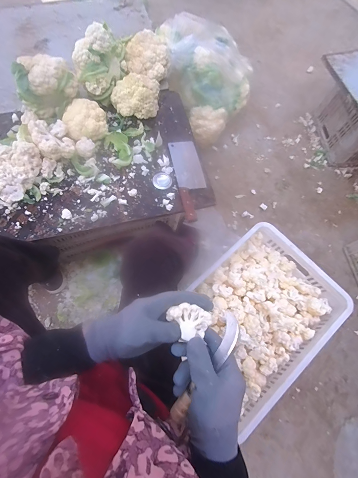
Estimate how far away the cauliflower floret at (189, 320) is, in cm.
35.7
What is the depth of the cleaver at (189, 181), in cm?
76.6
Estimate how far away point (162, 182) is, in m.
0.764
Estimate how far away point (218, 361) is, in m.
0.334
